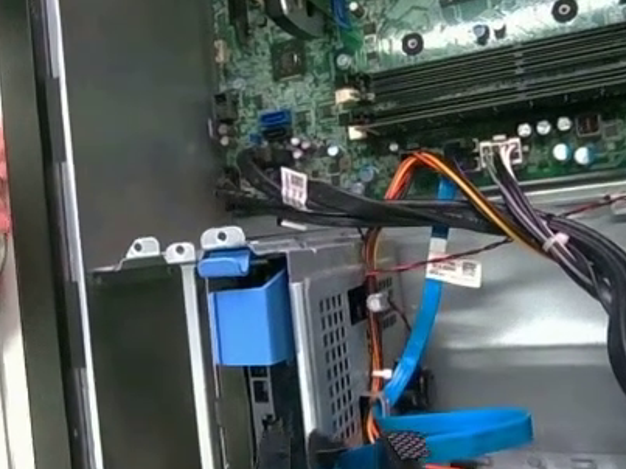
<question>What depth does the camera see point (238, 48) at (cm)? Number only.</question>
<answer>36.7</answer>
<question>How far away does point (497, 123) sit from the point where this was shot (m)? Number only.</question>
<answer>0.307</answer>
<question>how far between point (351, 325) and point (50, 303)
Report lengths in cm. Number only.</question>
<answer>12.0</answer>
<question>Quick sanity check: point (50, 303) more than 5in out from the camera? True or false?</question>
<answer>true</answer>
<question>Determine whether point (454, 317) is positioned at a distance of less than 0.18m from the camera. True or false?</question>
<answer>false</answer>
